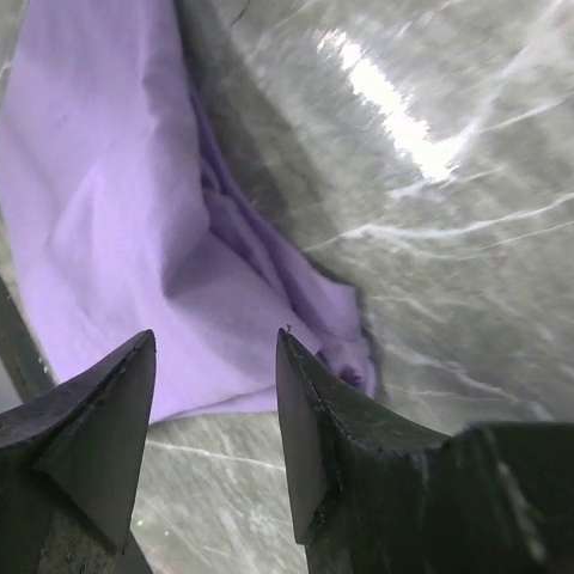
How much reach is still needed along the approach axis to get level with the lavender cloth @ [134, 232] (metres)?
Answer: 0.047
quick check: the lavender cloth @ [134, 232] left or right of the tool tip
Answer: left
